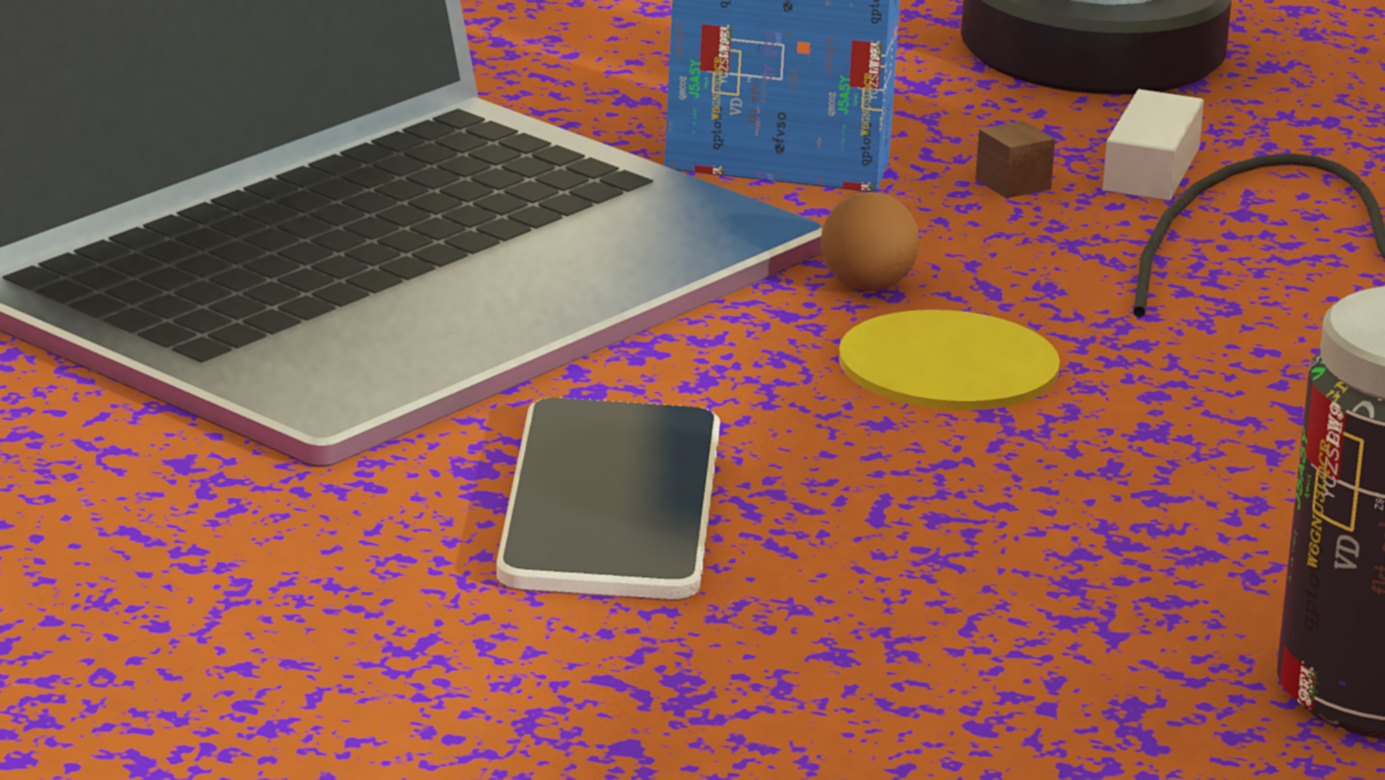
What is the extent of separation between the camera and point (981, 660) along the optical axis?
172.1cm

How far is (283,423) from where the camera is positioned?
184.1 cm

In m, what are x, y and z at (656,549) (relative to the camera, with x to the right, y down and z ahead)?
(-0.013, 0.057, 1.769)

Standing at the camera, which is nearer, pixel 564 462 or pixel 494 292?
pixel 564 462

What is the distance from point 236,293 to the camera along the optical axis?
6.390 feet

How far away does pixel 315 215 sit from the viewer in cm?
202.0

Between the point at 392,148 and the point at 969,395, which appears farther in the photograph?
the point at 392,148

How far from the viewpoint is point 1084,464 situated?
1869mm

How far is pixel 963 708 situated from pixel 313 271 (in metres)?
0.401

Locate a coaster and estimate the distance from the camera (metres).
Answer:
(949, 359), 1.941 metres

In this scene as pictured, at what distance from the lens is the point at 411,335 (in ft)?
6.297

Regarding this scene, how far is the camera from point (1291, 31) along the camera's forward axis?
90.87 inches

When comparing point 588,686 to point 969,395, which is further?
point 969,395

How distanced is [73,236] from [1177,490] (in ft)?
1.505

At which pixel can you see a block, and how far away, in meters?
(1015, 159), 2.100 meters

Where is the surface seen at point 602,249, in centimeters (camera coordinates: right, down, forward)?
(-3.6, -5.6, 200.4)

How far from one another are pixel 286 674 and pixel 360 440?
0.572ft

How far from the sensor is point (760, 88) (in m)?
2.094

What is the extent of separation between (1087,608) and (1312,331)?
27.5 cm
